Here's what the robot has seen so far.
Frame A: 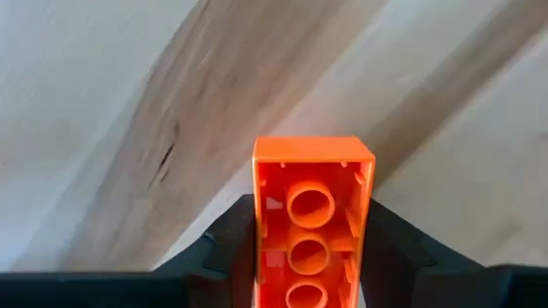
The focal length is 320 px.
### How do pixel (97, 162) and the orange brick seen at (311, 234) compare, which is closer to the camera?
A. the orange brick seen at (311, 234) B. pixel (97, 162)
A

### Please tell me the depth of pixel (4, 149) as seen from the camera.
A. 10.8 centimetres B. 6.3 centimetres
A

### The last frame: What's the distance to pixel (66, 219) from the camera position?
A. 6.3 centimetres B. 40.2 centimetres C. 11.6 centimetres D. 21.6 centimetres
C

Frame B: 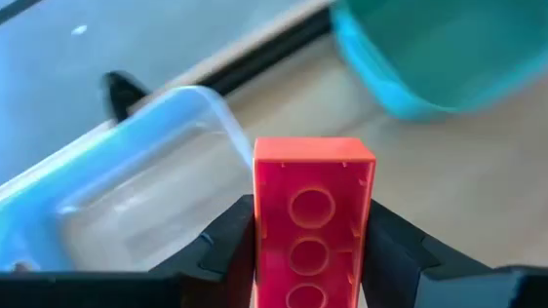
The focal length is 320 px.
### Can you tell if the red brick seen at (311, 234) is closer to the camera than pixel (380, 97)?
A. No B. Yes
B

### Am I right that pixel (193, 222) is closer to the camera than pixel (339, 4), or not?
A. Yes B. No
B

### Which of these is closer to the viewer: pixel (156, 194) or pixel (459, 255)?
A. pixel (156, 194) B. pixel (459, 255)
B

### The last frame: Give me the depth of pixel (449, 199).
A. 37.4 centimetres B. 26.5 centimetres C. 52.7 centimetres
B

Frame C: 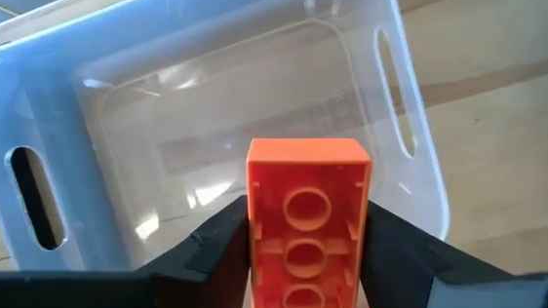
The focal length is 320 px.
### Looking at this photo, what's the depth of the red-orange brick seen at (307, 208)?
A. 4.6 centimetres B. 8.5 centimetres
B

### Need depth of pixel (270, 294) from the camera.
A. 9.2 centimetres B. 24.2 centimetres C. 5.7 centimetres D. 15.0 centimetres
A

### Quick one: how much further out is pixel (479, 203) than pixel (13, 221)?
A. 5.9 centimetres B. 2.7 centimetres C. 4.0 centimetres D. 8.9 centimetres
B

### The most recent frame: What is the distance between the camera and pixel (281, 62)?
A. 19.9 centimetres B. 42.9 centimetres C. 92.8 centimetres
A

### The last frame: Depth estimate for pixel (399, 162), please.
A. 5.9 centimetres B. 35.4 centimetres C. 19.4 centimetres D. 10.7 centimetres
C

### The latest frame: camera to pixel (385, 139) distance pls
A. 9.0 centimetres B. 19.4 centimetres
B

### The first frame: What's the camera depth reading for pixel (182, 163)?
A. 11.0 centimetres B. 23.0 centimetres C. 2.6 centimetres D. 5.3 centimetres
A

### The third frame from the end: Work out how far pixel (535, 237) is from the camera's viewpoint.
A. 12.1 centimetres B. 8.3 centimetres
A

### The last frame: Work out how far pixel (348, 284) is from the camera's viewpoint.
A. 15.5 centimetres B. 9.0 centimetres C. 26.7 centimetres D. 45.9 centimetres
B

